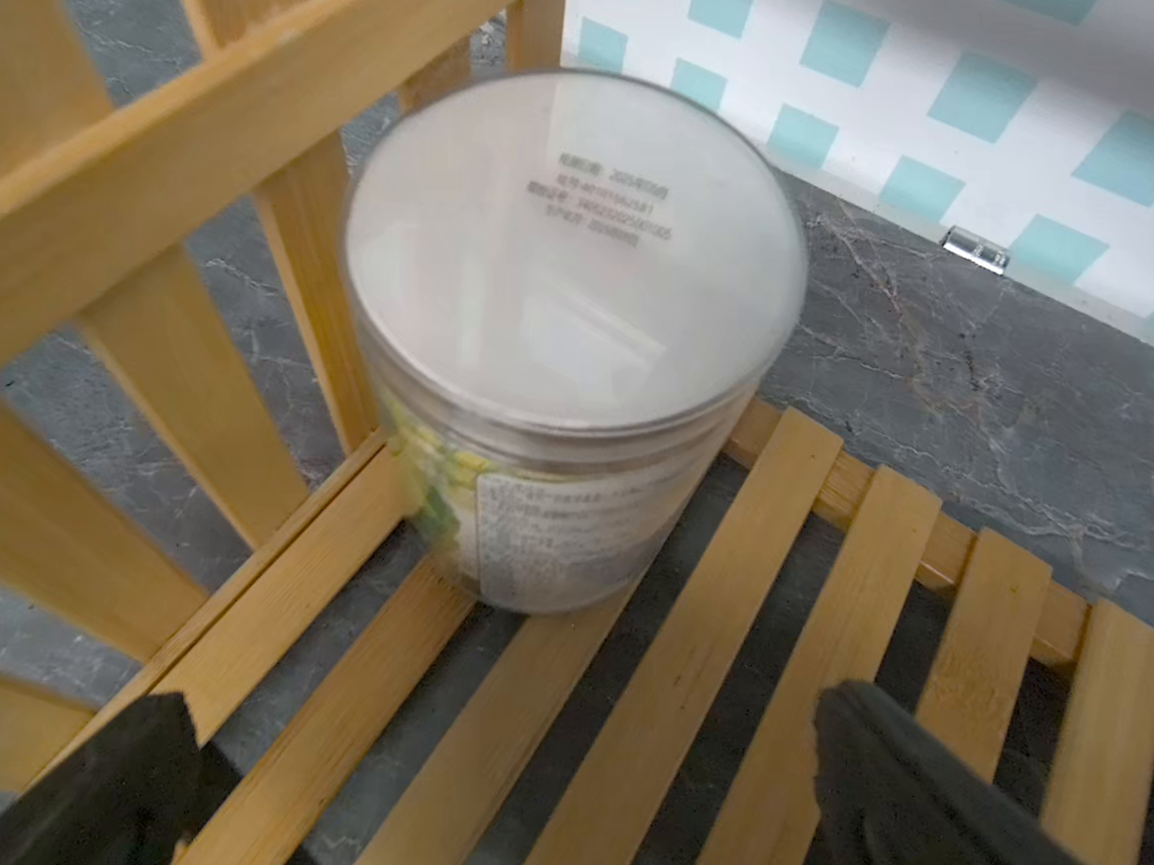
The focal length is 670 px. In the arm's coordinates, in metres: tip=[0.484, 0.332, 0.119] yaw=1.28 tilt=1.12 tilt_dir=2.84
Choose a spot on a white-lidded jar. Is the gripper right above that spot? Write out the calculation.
White-lidded jar: at (578, 245)
Going straight down, the gripper lands at: (496, 812)
Error right in the image ≈ 0.012 m
Error up in the image ≈ 0.074 m
Image right, in the arm's axes = (cos(yaw), sin(yaw)) = (cos(1.28), sin(1.28)) = (0.287, 0.958)
Image up, in the arm's axes = (-sin(yaw), cos(yaw)) = (-0.958, 0.287)
Move = error right * image right + error up * image up = 0.012 * (0.287, 0.958) + 0.074 * (-0.958, 0.287) = (-0.067, 0.033) m
Goal = tip + move = (0.484, 0.332) + (-0.067, 0.033) = (0.417, 0.365) m
Distance to move = sqrt((-0.067)^2 + 0.033^2) = 0.075 m
Lined up (within 0.02 m)? 0.075 >= 0.02, so no
